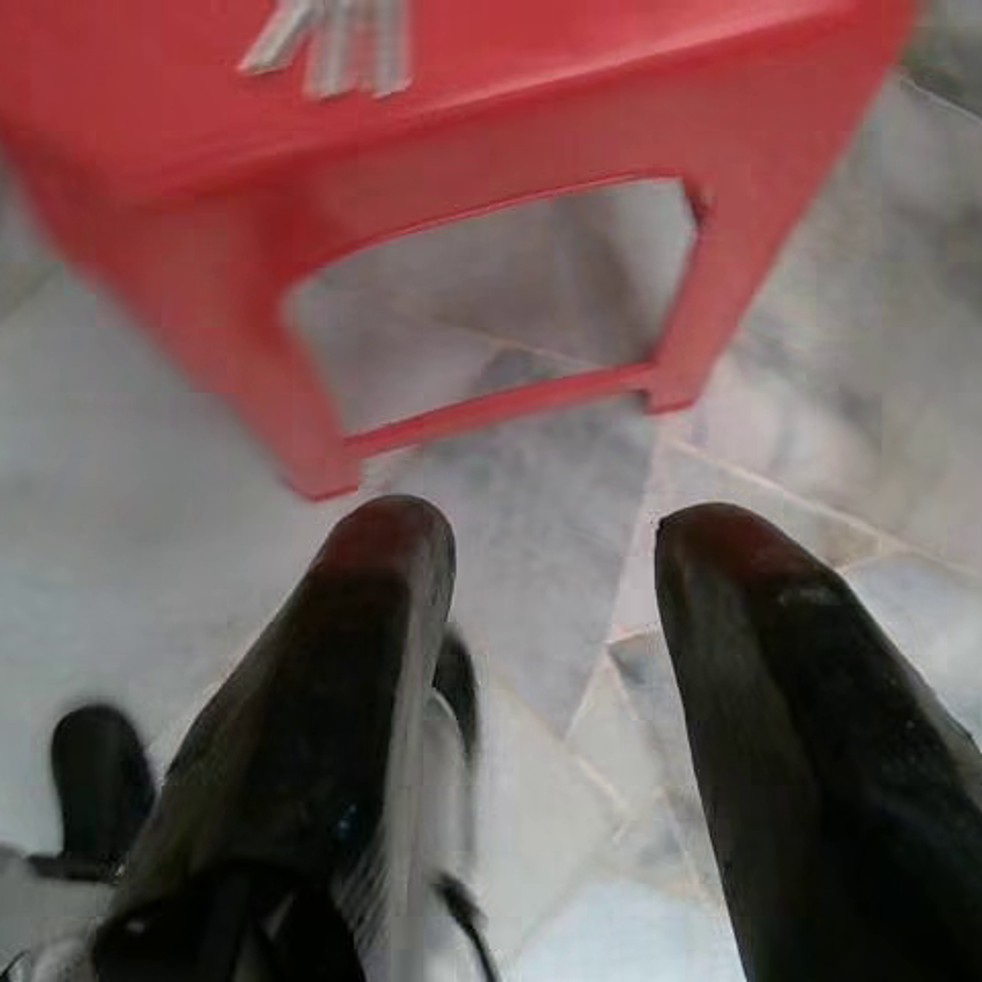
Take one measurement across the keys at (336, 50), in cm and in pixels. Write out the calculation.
True size ≈ 3.8 cm
Edge pixels: (248, 50), (402, 50)
Size in pixels = 402 - 248 = 154 px
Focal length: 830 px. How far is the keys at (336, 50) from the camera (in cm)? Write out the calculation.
Distance from the camera = focal length · true size / size in pixels = 830 · 3.8 / 154 = 20.5 cm
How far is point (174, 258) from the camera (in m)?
0.220
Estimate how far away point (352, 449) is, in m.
0.500
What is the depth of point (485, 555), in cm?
62.9
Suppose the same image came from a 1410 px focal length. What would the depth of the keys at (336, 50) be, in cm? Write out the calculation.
Distance from the camera = focal length · true size / size in pixels = 1410 · 3.8 / 154 = 34.8 cm
